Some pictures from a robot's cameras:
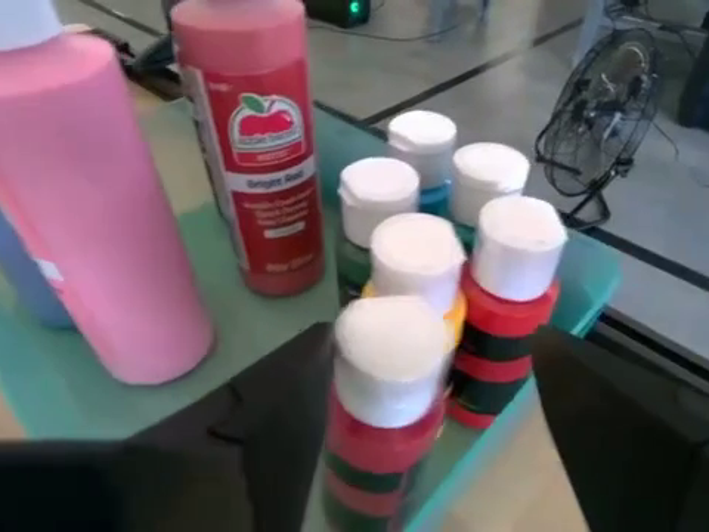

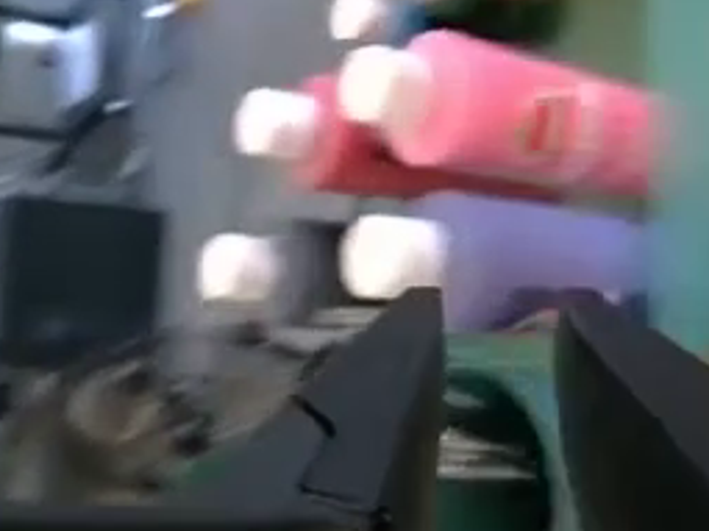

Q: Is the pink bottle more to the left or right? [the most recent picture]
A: right
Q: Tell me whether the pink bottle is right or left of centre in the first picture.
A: left
